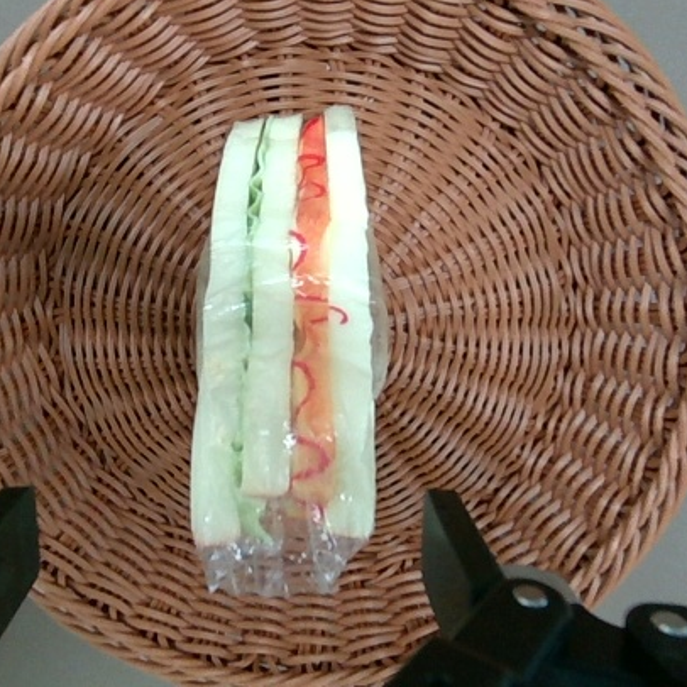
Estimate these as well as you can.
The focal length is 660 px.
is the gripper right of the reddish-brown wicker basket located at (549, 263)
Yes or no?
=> No
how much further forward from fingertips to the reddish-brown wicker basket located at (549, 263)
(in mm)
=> 110 mm
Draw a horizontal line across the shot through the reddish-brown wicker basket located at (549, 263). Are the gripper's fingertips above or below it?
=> Below
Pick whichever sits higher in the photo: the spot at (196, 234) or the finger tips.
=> The spot at (196, 234)
